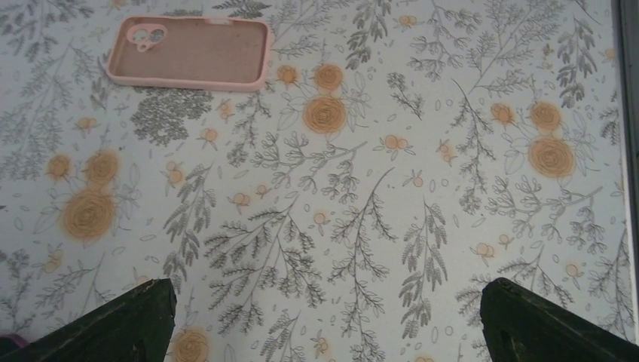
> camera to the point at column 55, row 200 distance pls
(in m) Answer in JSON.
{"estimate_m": 0.277}
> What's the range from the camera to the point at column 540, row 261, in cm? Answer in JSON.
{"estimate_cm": 25.7}
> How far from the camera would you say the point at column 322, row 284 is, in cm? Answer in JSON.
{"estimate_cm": 25.4}
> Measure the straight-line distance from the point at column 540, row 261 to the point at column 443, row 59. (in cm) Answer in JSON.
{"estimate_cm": 19.9}
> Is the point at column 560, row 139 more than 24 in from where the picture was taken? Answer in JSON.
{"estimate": false}
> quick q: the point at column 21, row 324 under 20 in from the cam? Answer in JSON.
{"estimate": true}
